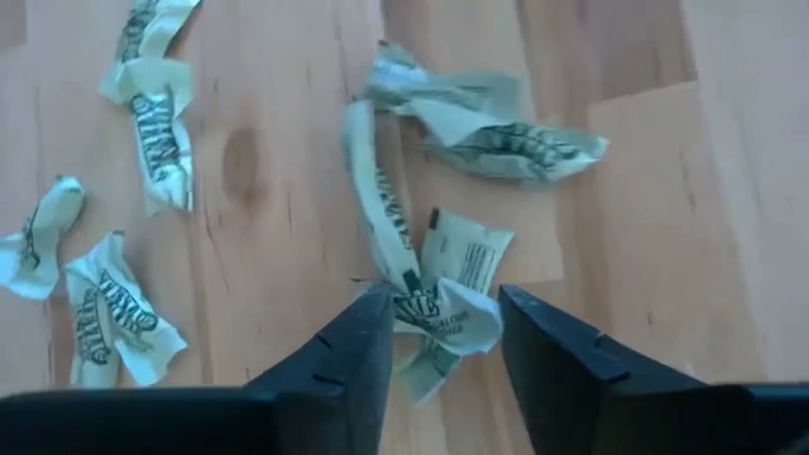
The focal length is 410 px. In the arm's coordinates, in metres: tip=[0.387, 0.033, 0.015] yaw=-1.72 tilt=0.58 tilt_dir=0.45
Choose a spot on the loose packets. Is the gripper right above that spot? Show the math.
Loose packets: at (435, 310)
Where the gripper would land: (447, 298)
Gap right in the picture: about -0.004 m
Gap up in the picture: about -0.004 m
Picture right, in the arm's axes = (cos(yaw), sin(yaw)) = (cos(-1.72), sin(-1.72)) = (-0.149, -0.989)
Picture up, in the arm's axes = (-sin(yaw), cos(yaw)) = (0.989, -0.149)
Move = gap right * picture right + gap up * picture up = -0.004 * (-0.149, -0.989) + (-0.004) * (0.989, -0.149) = (-0.003, 0.005) m
Target = tip + move = (0.387, 0.033) + (-0.003, 0.005) = (0.384, 0.038) m
Length of the move = sqrt((-0.003)^2 + 0.005^2) = 0.006 m
Lined up (within 0.02 m)? 0.006 < 0.02, so yes
